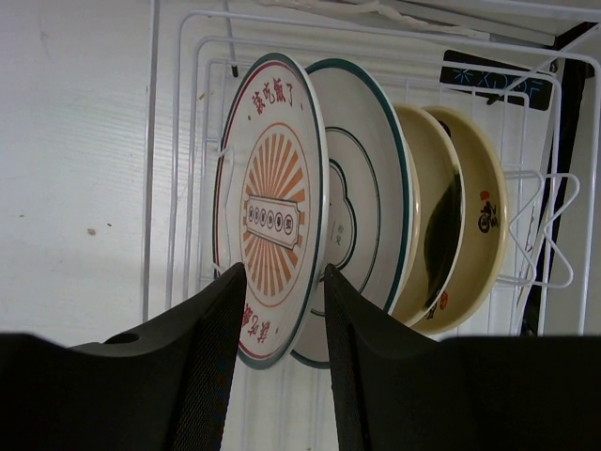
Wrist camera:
**please estimate depth for pixel (558, 234)
I need it in mm.**
360

**Check whether pixel (129, 97) lies at a greater depth than pixel (236, 248). Return a boolean.**
true

**Please tell me the depth of pixel (157, 169) as seen from the camera. I need it in mm.**
308

**What's the range from the camera to pixel (179, 277) (mm)?**
315

**Range to pixel (365, 103) (mm)?**
177

